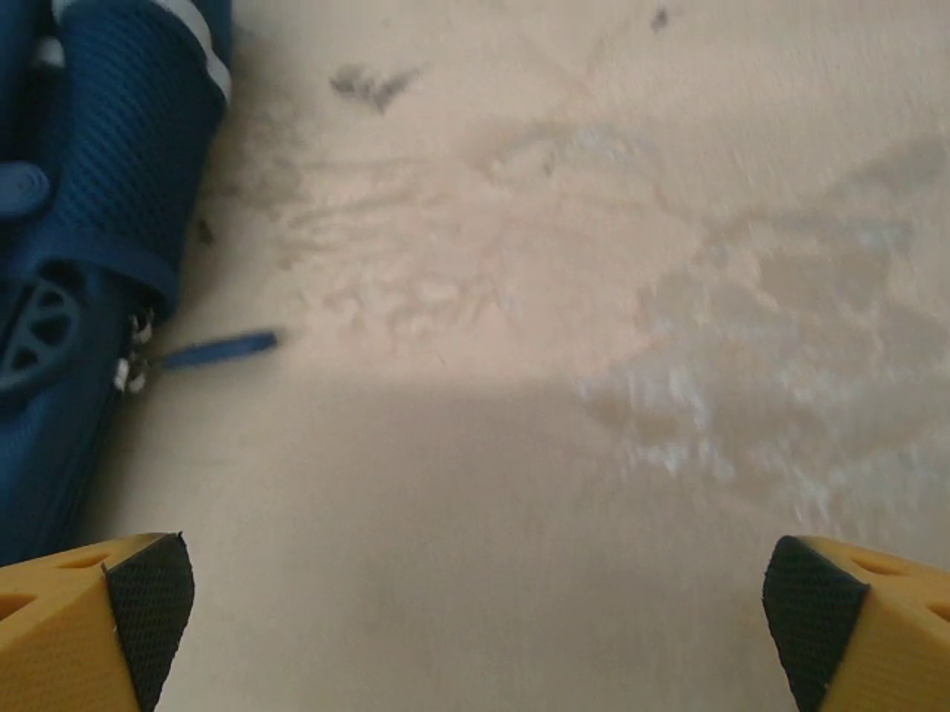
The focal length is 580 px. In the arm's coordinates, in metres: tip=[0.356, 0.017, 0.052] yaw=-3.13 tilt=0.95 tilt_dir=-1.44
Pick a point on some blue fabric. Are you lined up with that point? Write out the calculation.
Blue fabric: at (116, 125)
Spot straight below the gripper: (510, 594)
Gap right in the picture: about -0.093 m
Gap up in the picture: about 0.109 m
Picture right, in the arm's axes = (cos(yaw), sin(yaw)) = (cos(-3.13), sin(-3.13)) = (-1.000, -0.012)
Picture up, in the arm's axes = (-sin(yaw), cos(yaw)) = (0.012, -1.000)
Move = gap right * picture right + gap up * picture up = -0.093 * (-1.000, -0.012) + 0.109 * (0.012, -1.000) = (0.094, -0.108) m
Goal = tip + move = (0.356, 0.017) + (0.094, -0.108) = (0.450, -0.091) m
Length of the move = sqrt(0.094^2 + (-0.108)^2) = 0.143 m
Lined up (within 0.02 m)? 0.143 >= 0.02, so no
